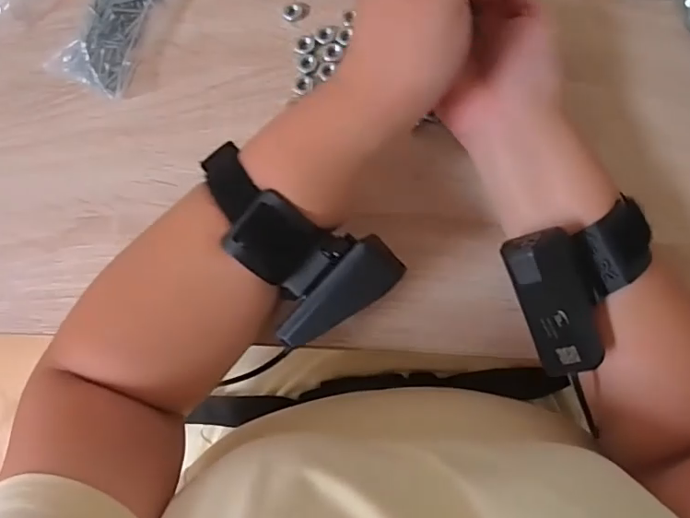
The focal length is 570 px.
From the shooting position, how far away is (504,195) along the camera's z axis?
0.28m

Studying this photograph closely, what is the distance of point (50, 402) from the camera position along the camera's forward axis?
247mm

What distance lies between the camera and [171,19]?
37.2 centimetres

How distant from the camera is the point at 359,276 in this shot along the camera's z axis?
0.918 feet

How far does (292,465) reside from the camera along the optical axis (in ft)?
0.70

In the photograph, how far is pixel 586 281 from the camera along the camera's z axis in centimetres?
25.1

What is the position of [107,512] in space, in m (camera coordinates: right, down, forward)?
(-0.100, 0.103, 0.204)

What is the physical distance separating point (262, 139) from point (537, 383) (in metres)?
0.24

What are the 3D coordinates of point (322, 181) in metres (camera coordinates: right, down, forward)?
(-0.010, -0.035, 0.253)

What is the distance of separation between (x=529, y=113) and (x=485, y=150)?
0.100 feet

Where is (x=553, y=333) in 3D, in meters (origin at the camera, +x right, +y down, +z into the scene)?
(0.096, 0.031, 0.247)

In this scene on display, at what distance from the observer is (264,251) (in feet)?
0.84

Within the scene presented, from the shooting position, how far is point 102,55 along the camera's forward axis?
0.37 m

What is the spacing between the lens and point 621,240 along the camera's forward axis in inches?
10.12
